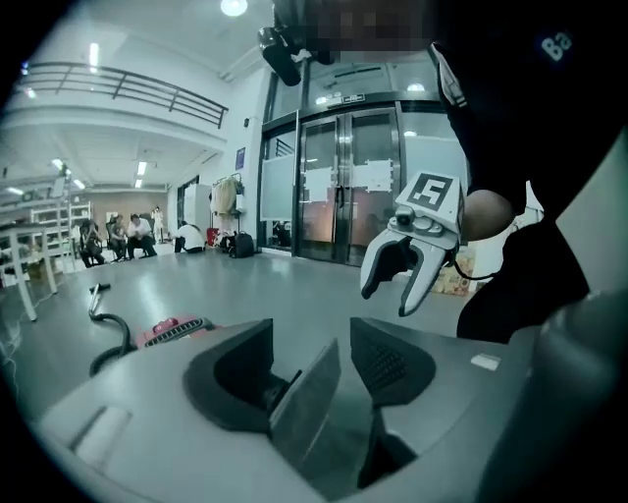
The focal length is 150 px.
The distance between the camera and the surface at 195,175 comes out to 3.9 m.
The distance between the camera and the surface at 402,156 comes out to 1.7 m.
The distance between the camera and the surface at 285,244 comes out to 2.9 m.
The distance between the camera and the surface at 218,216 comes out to 2.7 m.
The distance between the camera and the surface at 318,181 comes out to 2.3 m.
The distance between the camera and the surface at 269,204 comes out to 2.9 m.
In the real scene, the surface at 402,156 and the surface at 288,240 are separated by 2.3 m, point to point.
